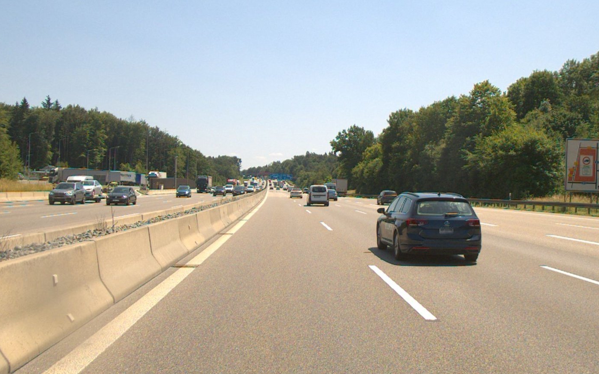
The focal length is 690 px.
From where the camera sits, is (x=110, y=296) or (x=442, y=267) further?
(x=442, y=267)

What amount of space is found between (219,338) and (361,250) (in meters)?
10.8

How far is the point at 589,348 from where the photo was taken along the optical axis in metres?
6.77

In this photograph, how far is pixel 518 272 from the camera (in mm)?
13101

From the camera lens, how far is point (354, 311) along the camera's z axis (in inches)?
349

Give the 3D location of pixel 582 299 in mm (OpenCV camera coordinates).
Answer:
(4060, 1534, 9942)

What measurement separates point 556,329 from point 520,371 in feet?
6.63

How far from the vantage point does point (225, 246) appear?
18706 mm

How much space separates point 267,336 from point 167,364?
142 cm

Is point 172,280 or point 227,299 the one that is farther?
point 172,280

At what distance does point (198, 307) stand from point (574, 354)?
465cm

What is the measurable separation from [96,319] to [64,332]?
1128 millimetres

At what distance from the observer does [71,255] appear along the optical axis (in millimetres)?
7944

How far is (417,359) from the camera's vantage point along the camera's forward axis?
635 cm

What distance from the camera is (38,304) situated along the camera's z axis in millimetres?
6741

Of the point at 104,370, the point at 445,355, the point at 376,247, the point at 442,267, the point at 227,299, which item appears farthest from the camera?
the point at 376,247

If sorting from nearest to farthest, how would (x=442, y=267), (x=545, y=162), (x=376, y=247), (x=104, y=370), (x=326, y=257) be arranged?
1. (x=104, y=370)
2. (x=442, y=267)
3. (x=326, y=257)
4. (x=376, y=247)
5. (x=545, y=162)

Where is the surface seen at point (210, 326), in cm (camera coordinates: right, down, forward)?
(-101, 150, 786)

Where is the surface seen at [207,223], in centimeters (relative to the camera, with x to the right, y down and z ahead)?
(-291, 111, 2197)

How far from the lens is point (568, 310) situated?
29.6 ft

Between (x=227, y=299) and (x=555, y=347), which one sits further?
(x=227, y=299)

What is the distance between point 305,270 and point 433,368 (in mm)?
7291

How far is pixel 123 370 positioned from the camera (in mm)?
5875
